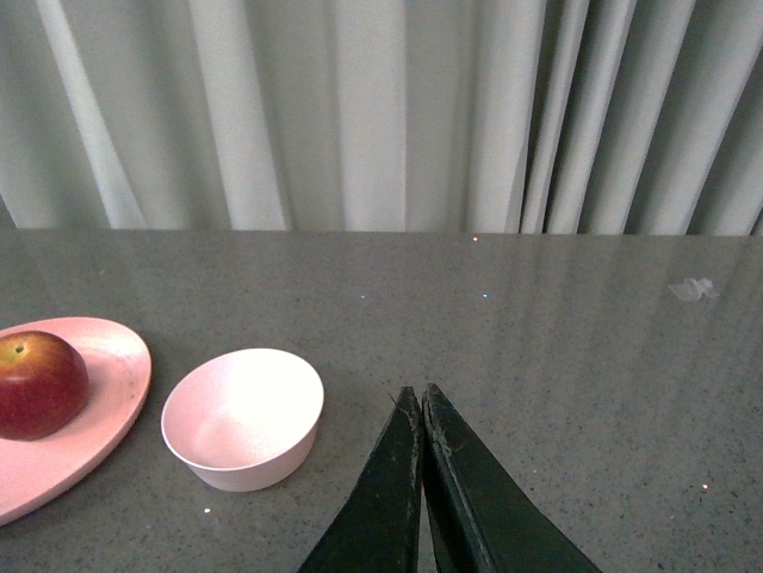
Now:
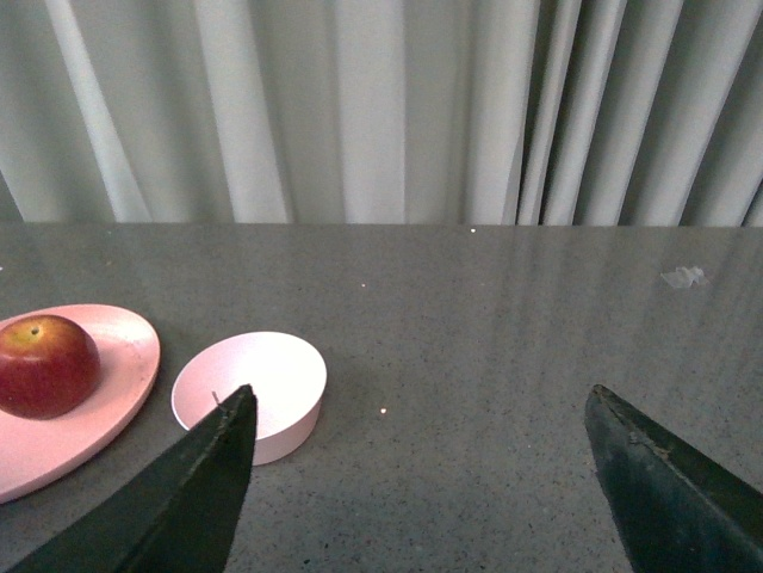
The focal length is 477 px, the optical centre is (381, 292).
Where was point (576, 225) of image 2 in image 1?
[581, 233]
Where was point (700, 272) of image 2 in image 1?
[709, 284]
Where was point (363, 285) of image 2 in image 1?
[362, 297]
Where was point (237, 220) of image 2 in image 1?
[234, 226]
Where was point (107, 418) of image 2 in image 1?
[95, 439]
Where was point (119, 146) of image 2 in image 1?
[113, 151]
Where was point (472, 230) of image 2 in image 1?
[474, 239]
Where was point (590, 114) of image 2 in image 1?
[597, 120]
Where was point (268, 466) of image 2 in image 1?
[263, 491]
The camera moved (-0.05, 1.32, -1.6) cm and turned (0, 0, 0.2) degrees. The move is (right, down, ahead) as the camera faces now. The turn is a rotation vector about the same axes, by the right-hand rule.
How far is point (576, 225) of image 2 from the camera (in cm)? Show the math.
Same point in image 1: (581, 233)
Lens distortion: small
Without the rotation = (581, 233) rotated by (0, 0, -0.2) degrees = (581, 232)
Shift in y = 232 − 225 = 7 px, too small to triangulate
Estimated depth ≈ 73.0 cm
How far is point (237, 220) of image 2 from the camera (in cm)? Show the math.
Same point in image 1: (234, 226)
Lens distortion: small
Without the rotation = (234, 226) rotated by (0, 0, -0.2) degrees = (234, 227)
Shift in y = 227 − 220 = 7 px, too small to triangulate
Estimated depth ≈ 72.3 cm
